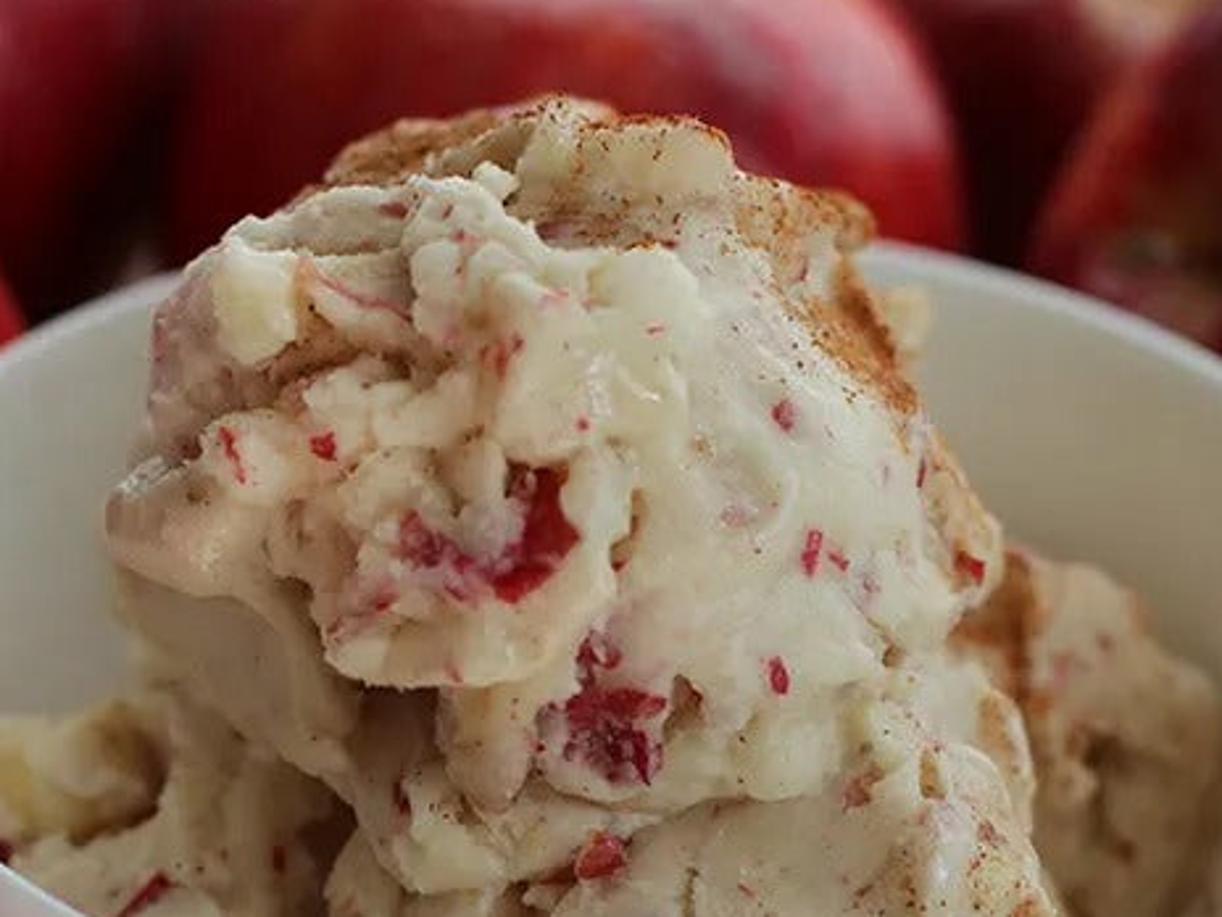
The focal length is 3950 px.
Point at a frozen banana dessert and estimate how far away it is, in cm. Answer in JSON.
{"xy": [593, 628], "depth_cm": 31.9}
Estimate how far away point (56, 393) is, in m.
0.397
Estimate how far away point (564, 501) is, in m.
0.313
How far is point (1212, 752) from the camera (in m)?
0.382
